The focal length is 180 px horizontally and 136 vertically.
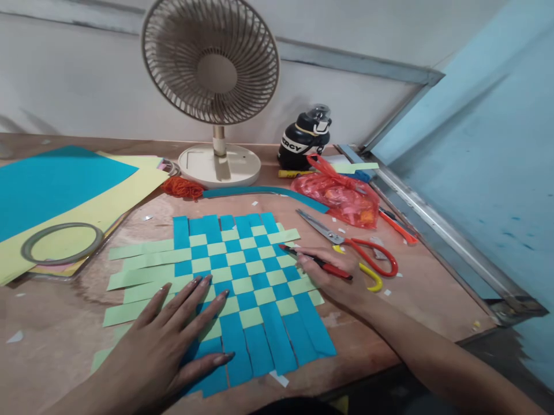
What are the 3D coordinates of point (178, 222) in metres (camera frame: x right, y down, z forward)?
(-0.185, 0.038, 0.330)

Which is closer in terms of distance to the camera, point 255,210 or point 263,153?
point 255,210

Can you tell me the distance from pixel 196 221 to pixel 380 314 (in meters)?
0.339

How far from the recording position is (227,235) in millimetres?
335

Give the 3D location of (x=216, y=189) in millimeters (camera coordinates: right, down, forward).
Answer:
(-135, -52, 393)

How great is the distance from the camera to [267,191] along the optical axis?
0.434m

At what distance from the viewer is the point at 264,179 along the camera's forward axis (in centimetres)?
46.0

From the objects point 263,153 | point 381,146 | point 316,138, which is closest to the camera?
point 316,138

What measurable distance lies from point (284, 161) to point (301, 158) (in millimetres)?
46

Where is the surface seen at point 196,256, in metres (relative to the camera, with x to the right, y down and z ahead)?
(-0.137, 0.109, 0.301)

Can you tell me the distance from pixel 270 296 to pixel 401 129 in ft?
2.907

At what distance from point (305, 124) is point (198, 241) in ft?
1.257

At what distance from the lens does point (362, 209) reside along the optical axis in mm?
418

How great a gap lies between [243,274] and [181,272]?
9.9cm

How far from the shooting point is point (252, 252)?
1.066 feet

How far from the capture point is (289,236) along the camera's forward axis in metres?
0.357

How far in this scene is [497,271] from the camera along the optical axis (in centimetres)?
44.2

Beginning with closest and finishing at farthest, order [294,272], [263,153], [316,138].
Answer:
[294,272]
[316,138]
[263,153]

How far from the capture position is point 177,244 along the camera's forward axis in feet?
1.001

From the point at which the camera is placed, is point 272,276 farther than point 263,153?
No

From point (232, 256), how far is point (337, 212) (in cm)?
26.1

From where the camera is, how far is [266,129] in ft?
1.708

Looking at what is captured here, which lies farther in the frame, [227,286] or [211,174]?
[211,174]
